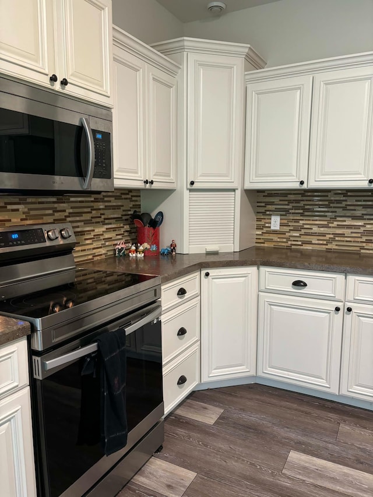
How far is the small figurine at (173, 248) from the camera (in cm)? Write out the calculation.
Edges: (172, 239), (172, 255)
Physical size ~ 11.1 cm
Apparent size = 255 - 239 = 16 px
Focal length ~ 380 px
Depth = focal length * physical size / apparent size = 380 * 11.1 / 16 = 263.6 cm
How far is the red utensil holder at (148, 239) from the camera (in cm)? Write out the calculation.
Edges: (147, 226), (147, 256)
Physical size ~ 20.3 cm
Apparent size = 256 - 226 = 30 px
Depth = focal length * physical size / apparent size = 380 * 20.3 / 30 = 257.1 cm
